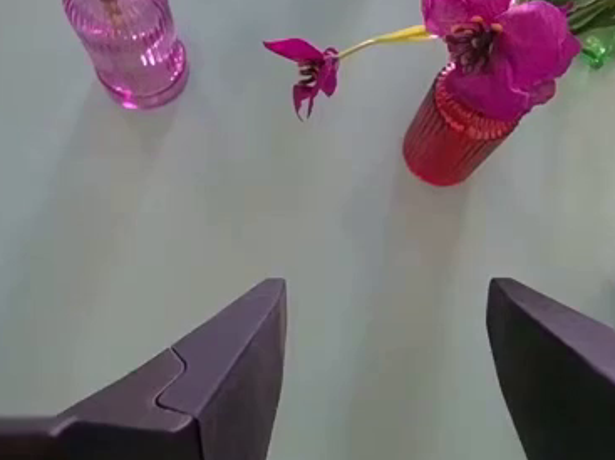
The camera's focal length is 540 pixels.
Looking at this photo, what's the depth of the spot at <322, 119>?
approximately 0.418 metres
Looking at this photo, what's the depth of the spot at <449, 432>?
approximately 0.363 metres
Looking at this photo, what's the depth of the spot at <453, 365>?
approximately 0.374 metres
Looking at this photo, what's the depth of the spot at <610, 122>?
approximately 0.430 metres
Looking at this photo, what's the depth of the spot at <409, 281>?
approximately 0.389 metres
